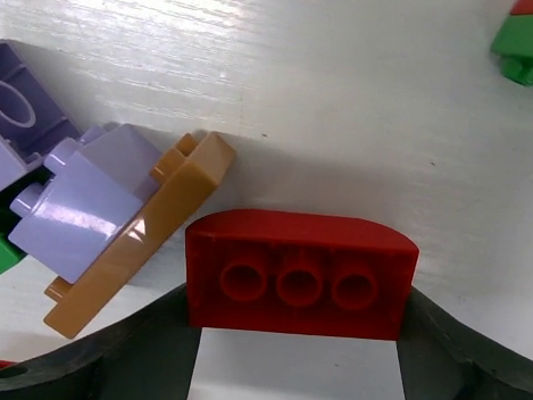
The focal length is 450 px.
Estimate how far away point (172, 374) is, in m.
0.115
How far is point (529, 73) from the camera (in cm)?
11.2
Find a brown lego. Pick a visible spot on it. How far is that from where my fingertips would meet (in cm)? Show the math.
Where the fingertips would meet: at (297, 294), depth ≈ 14.9 cm
Brown lego: at (189, 172), depth ≈ 10.3 cm
Forward = object depth - fingertip depth = 10.3 - 14.9 = -4.6 cm
Right of the fingertips ≈ -2.3 cm
Down from the fingertips ≈ -3.4 cm
Total distance = √(forward² + right² + down²) = √((-4.6)² + (-2.3)² + (-3.4)²) = 6.2 cm
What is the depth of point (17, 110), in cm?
11.3
